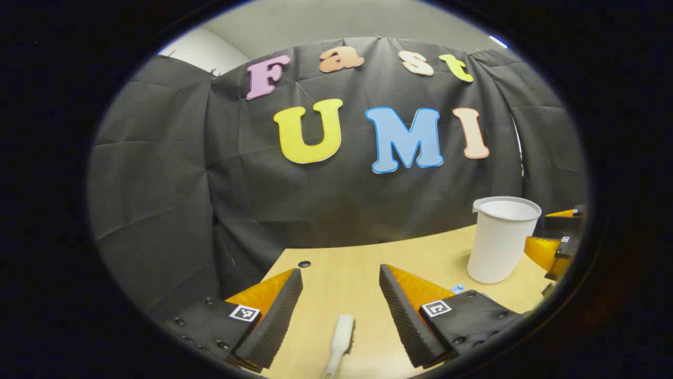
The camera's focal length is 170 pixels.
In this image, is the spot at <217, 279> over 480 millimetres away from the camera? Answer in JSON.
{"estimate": true}
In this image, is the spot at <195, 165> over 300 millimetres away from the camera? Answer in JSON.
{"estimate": true}
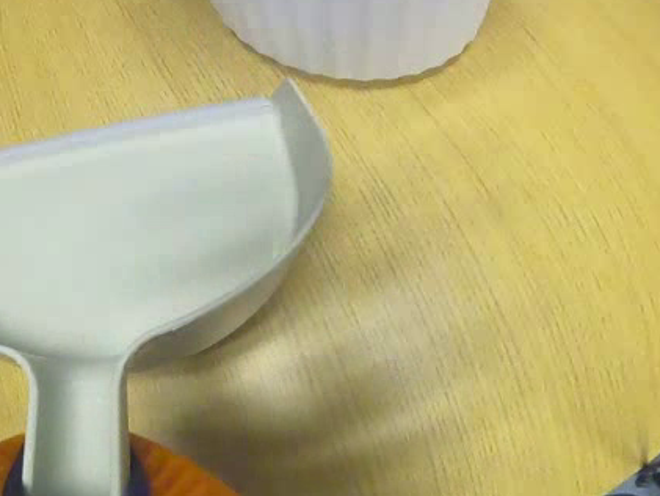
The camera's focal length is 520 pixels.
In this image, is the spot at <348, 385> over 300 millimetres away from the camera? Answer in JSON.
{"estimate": false}
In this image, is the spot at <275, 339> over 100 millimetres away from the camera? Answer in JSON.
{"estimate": true}
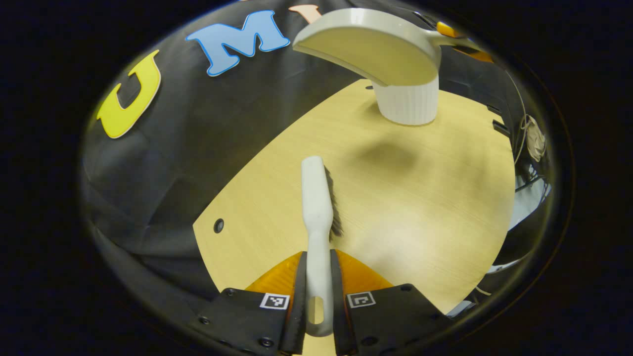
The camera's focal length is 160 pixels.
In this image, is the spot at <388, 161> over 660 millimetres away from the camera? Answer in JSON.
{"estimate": false}
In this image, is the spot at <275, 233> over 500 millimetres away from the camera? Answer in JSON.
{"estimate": false}
